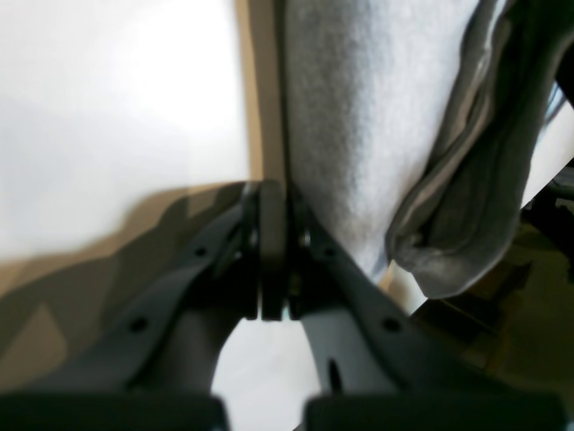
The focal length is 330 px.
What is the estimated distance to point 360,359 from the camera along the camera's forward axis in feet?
0.211

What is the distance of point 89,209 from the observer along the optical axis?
0.085 metres

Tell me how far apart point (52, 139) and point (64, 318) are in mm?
52

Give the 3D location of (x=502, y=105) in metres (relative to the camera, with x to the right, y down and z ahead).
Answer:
(0.114, -0.058, 0.178)

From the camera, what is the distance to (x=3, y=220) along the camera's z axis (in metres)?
0.074

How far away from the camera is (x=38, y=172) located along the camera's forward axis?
0.246ft

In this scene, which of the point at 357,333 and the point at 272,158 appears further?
the point at 272,158

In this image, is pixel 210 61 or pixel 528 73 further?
pixel 528 73

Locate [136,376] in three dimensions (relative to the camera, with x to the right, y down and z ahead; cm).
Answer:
(-2.5, 2.6, 5.1)

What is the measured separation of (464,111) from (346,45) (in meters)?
0.094

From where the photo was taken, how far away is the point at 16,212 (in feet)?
0.245

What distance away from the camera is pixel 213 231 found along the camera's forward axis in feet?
0.307

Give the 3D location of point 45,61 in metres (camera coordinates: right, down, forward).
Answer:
(-0.054, -0.034, 0.069)

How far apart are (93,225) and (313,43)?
8.3 centimetres

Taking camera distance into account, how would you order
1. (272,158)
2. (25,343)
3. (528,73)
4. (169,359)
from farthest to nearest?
(528,73) → (272,158) → (25,343) → (169,359)

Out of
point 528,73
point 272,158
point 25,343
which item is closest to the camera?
point 25,343

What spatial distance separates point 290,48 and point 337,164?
0.040 meters

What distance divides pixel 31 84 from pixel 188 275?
0.181 feet

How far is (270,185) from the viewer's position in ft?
0.375

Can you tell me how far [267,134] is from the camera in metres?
0.113

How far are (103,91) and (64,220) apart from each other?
0.115 ft

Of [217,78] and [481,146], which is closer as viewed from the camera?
[217,78]

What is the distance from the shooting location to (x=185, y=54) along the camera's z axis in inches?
3.42
